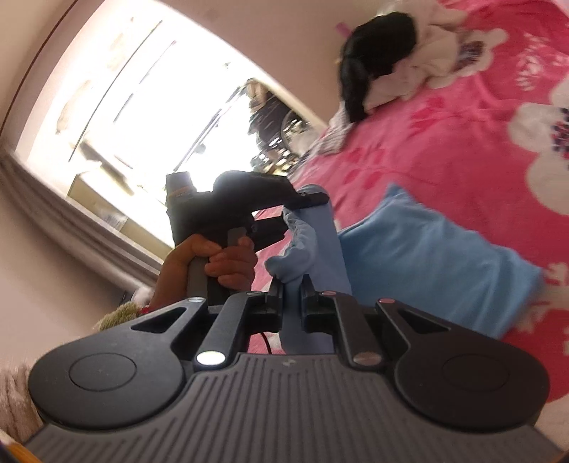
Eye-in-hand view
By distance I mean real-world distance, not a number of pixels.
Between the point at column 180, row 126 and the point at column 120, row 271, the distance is 2.34 metres.
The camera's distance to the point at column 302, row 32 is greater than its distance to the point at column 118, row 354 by 1.38 metres.
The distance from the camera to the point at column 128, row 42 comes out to 2.28 metres.
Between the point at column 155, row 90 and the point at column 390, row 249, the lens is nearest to the point at column 390, row 249.
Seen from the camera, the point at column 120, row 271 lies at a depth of 1.62 metres.
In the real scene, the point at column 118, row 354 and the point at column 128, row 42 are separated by 3.75 metres, point to point.
